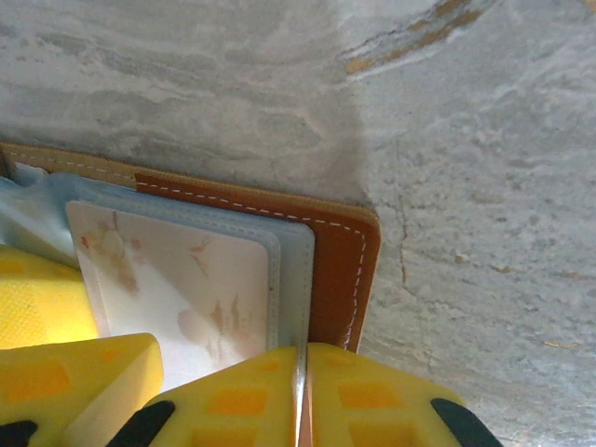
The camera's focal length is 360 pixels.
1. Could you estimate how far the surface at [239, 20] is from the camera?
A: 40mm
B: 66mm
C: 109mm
B
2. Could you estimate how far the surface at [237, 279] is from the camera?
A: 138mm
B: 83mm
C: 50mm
B
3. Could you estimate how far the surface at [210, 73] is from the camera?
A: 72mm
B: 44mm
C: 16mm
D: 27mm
A
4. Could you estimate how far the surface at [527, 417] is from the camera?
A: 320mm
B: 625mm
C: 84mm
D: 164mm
C
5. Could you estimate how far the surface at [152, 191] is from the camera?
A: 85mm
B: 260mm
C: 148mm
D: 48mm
A
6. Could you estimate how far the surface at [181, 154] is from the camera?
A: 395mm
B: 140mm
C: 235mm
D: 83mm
D
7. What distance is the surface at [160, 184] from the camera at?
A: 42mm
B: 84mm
B
